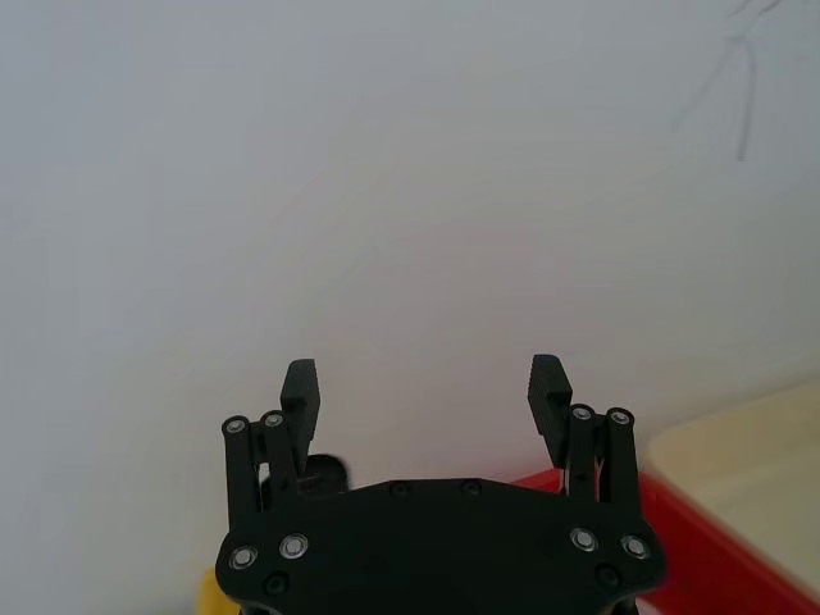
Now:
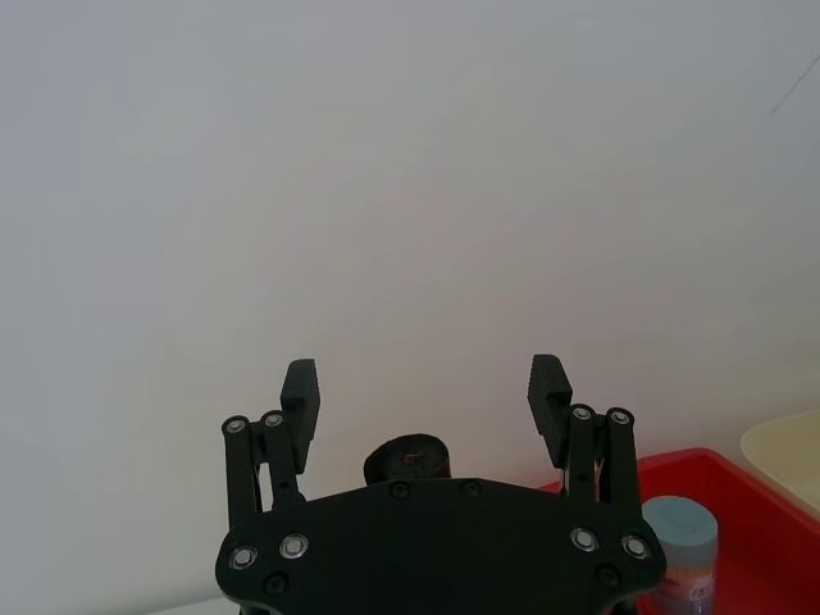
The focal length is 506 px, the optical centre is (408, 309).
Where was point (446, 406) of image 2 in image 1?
[362, 421]
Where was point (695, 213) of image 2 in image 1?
[610, 223]
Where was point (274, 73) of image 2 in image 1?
[165, 63]
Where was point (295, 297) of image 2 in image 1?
[194, 307]
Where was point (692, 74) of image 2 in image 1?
[606, 86]
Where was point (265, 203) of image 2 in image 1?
[158, 204]
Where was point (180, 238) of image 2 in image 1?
[57, 242]
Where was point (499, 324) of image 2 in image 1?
[416, 335]
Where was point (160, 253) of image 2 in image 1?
[34, 257]
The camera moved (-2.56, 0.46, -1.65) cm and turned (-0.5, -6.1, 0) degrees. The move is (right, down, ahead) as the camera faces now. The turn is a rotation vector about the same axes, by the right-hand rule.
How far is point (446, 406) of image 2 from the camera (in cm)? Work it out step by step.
Same point in image 1: (362, 421)
Lens distortion: small
With the camera's turn undone = (362, 421) rotated by (0.5, 6.1, 0) degrees = (416, 416)
Parallax in x = 416 - 446 = -30 px
Pixels from centre = 416 - 408 = 8 px
Depth = (focal length * move right - pixels from centre * move ahead) / parallax = (506 * (-2.56) - 8 * (-1.65)) / (-30) = (-1295.36 - (-13.2)) / (-30) = -1282.16 / (-30) = 42.7 cm
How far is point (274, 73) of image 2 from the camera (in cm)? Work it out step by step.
Same point in image 1: (165, 63)
Lens distortion: small
With the camera's turn undone = (165, 63) rotated by (0.5, 6.1, 0) degrees = (227, 68)
Parallax in x = 227 - 274 = -47 px
Pixels from centre = 227 - 408 = -181 px
Depth = (focal length * move right - pixels from centre * move ahead) / parallax = (506 * (-2.56) - (-181) * (-1.65)) / (-47) = (-1295.36 - 298.65) / (-47) = -1594.01 / (-47) = 33.9 cm
